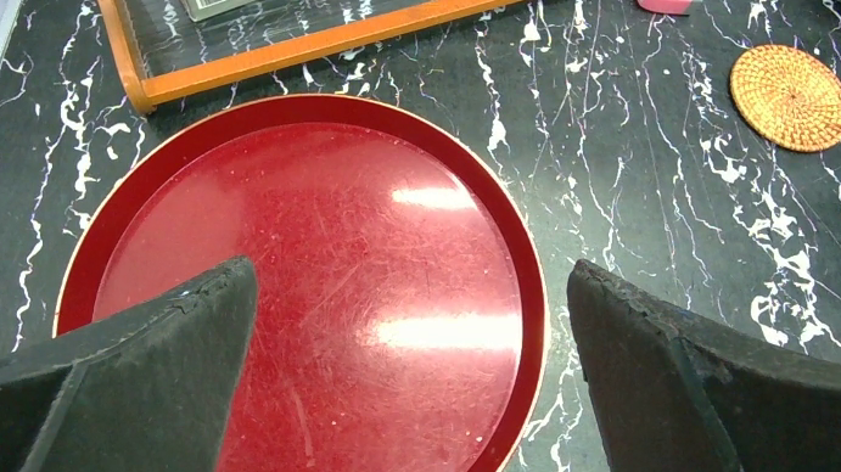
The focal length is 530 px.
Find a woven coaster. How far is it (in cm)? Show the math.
Location: (788, 91)
Opposite edges: (741, 57), (839, 139)
Span in the image = sqrt((839 - 741)^2 + (139 - 57)^2) = 128 px
True span: about 10.4 cm
Distance = focal length * true span / span in the image = 530 * 10.4 / 128 = 43.1 cm
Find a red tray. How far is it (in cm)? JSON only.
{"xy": [319, 184], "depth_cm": 38.0}
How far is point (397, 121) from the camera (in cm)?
38.8
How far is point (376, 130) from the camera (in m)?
0.400
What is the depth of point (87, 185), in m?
0.368
